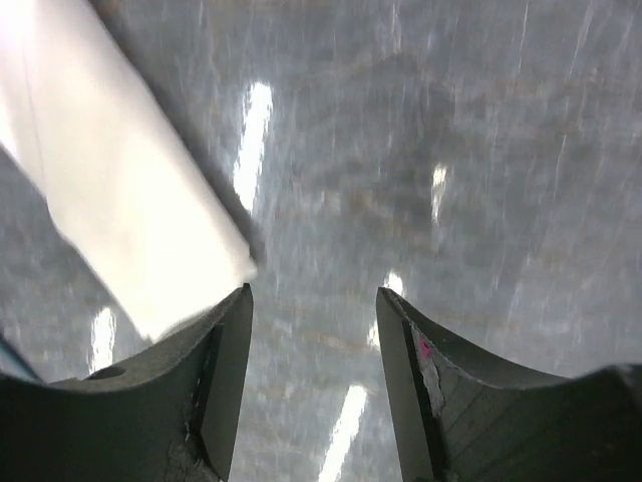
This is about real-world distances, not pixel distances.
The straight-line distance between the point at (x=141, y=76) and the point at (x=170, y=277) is 10.4 centimeters.
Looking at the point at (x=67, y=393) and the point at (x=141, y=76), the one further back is the point at (x=141, y=76).
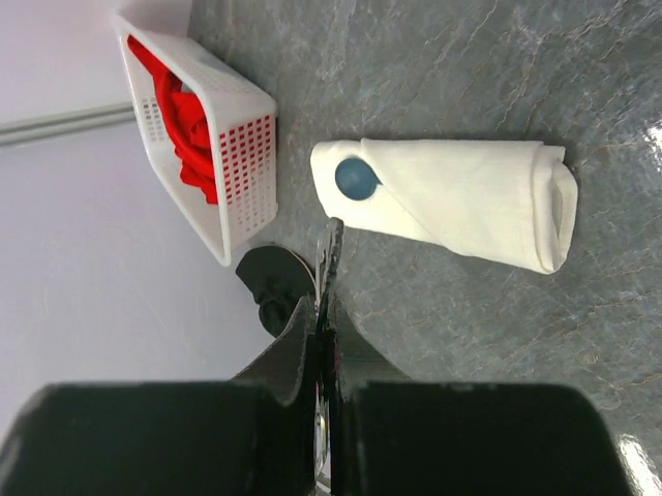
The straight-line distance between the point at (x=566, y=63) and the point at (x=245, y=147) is 35.0 centimeters.
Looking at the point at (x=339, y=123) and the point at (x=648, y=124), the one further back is the point at (x=339, y=123).
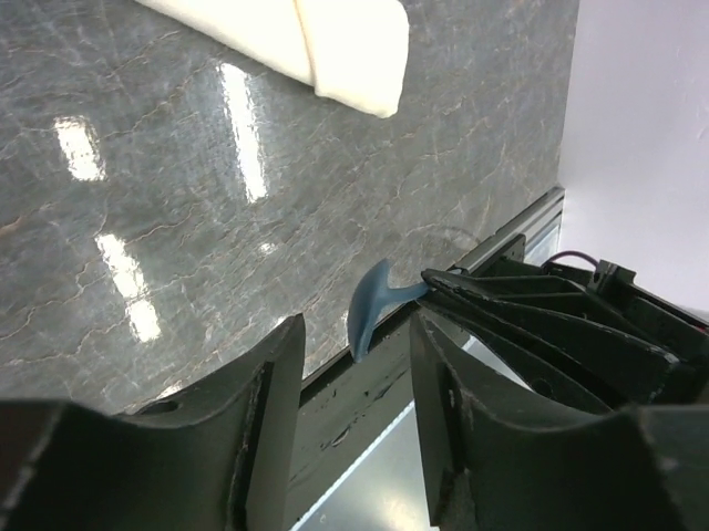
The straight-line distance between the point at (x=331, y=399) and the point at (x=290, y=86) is 26.2 centimeters.
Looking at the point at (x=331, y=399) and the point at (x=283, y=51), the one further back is the point at (x=331, y=399).
